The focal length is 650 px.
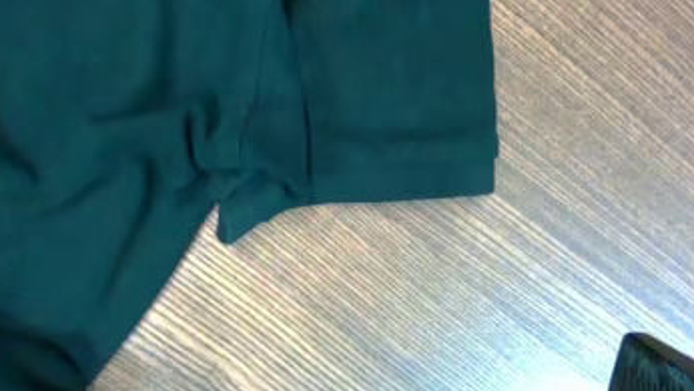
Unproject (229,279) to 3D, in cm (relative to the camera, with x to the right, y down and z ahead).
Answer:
(-4.8, 3.4, 26.6)

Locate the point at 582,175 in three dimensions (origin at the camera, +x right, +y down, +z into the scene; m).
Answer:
(0.105, -0.010, 0.300)

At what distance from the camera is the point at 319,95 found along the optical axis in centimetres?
25.9

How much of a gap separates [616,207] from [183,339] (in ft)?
0.658

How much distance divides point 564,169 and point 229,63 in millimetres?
158

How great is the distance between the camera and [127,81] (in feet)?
0.764

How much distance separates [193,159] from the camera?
23.2cm

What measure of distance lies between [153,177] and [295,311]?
8.2 centimetres

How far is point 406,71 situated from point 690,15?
14.3 cm

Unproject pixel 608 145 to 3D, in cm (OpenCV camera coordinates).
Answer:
(11.8, -2.3, 30.2)

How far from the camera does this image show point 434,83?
26.8 cm

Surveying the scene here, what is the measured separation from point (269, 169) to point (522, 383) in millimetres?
162

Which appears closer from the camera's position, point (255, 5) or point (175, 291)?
point (255, 5)

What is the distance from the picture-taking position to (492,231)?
0.960 ft

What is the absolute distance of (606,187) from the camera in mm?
304

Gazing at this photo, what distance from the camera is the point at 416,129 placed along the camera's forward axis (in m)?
0.269

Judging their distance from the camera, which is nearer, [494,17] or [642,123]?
[494,17]

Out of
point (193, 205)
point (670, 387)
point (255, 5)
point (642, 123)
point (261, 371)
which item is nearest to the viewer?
point (670, 387)

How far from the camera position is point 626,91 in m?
0.300

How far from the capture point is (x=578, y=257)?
30.6 cm

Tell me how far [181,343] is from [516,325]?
0.482 feet

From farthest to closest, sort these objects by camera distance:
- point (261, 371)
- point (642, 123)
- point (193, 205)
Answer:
point (642, 123)
point (261, 371)
point (193, 205)

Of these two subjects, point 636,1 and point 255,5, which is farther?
point 636,1
